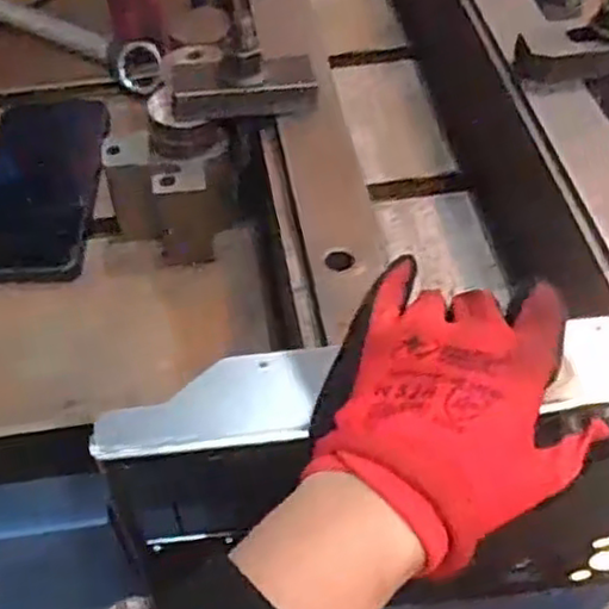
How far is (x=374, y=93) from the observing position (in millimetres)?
615

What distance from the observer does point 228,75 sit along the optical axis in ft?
1.483

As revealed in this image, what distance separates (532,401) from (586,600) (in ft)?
2.346

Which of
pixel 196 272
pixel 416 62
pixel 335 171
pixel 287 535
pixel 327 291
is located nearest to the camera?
pixel 287 535

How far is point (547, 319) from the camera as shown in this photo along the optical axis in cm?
33.5

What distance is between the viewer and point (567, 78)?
18.26 inches

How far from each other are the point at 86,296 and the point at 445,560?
0.999ft

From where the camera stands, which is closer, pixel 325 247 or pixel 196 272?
pixel 325 247

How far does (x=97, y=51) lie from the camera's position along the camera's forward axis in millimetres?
637

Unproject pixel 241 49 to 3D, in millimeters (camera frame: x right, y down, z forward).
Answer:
(-34, -135, 437)

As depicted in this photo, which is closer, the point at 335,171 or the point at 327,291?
the point at 327,291

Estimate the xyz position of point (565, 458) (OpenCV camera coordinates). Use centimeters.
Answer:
(10.1, 6.0, 30.7)

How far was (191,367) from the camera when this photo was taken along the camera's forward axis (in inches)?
18.22

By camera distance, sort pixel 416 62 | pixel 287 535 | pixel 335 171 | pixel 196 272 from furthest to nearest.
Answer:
pixel 416 62
pixel 196 272
pixel 335 171
pixel 287 535

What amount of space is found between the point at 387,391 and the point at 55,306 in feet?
0.862

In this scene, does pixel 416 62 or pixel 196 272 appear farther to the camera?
pixel 416 62

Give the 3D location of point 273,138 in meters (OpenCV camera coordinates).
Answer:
(-0.018, -0.093, 0.462)

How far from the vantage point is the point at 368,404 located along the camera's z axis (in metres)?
0.304

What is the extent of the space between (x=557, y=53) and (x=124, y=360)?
30.4cm

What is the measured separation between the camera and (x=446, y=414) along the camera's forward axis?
28.9 centimetres

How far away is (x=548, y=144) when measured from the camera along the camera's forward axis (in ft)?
1.475

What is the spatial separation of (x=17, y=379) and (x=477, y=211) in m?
0.307
